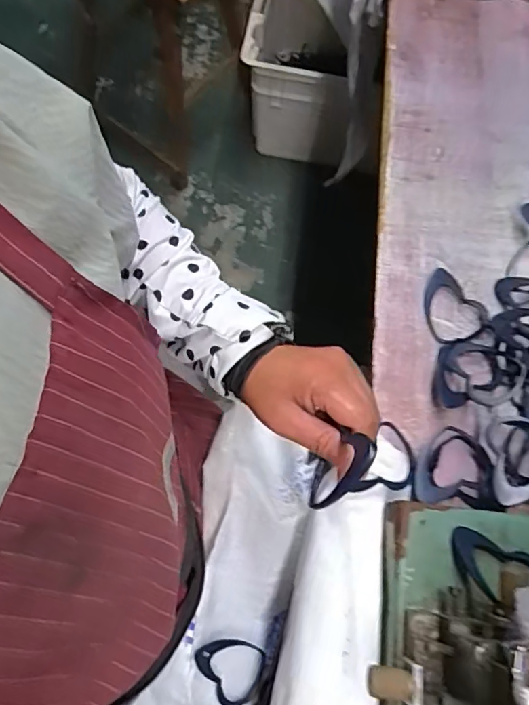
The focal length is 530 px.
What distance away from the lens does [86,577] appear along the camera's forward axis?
0.842ft

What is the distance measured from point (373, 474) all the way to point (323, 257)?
107.7 cm

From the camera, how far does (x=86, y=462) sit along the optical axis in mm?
250

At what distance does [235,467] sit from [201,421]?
3.47 inches

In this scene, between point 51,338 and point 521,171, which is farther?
point 521,171

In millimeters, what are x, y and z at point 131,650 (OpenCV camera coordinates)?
(-78, 175, 312)

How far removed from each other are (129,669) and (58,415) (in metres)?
0.174

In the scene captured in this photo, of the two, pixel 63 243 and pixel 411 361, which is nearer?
pixel 63 243

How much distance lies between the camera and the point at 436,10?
0.670 m

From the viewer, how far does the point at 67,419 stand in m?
0.245

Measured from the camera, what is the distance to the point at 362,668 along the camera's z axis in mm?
408

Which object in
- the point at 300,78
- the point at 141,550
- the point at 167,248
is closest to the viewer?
the point at 141,550

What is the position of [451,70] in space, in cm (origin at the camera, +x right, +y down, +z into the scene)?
(22.2, -33.6, 63.6)

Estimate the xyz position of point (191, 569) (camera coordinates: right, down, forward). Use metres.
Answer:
(-0.060, 0.177, 0.434)

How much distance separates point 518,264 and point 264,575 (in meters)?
0.402

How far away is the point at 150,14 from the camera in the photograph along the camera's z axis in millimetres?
1394

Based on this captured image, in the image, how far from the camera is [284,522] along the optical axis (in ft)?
1.668

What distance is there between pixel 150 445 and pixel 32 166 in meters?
0.151

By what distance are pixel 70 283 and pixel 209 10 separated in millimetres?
1647

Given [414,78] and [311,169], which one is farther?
[311,169]

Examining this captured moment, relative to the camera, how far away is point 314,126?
128.2cm

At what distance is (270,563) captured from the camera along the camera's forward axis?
520 mm

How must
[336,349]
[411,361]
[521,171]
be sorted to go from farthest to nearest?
[521,171] > [411,361] > [336,349]
